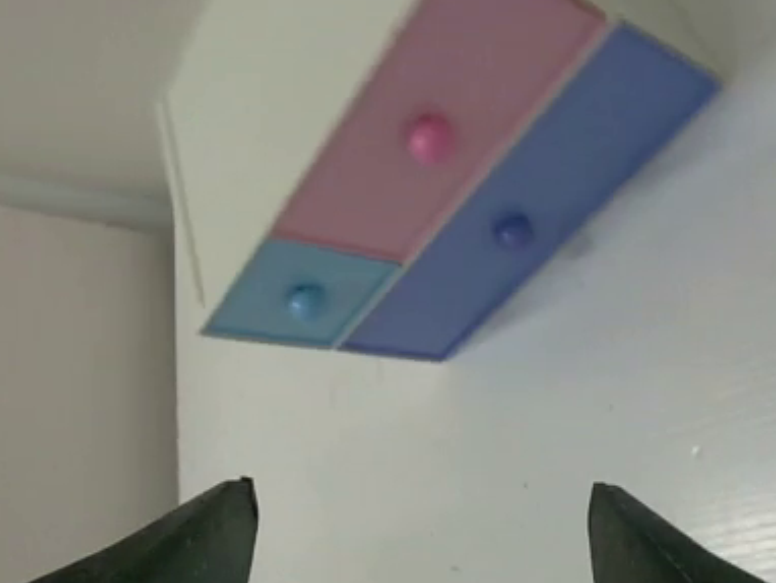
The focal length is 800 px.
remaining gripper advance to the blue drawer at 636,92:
9.1 in
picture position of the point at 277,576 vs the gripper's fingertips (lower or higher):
lower
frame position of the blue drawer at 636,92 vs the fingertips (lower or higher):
higher
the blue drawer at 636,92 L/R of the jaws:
right
